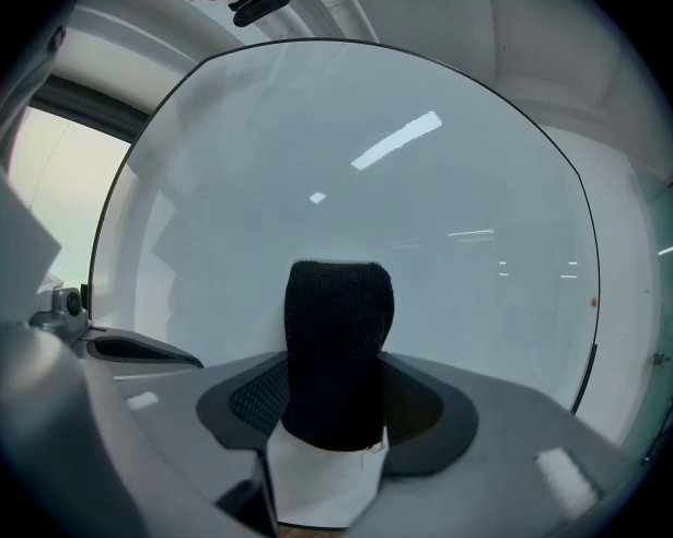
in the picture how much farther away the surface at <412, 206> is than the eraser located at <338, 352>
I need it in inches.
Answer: 1.5 in
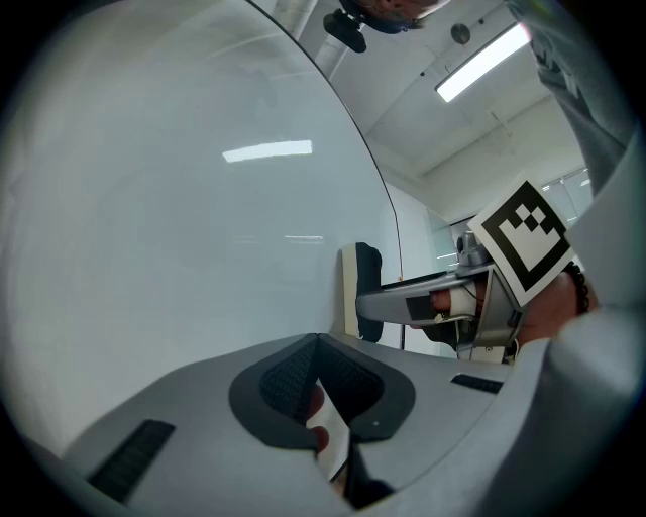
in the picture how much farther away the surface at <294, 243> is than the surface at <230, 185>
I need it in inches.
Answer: 1.6 in
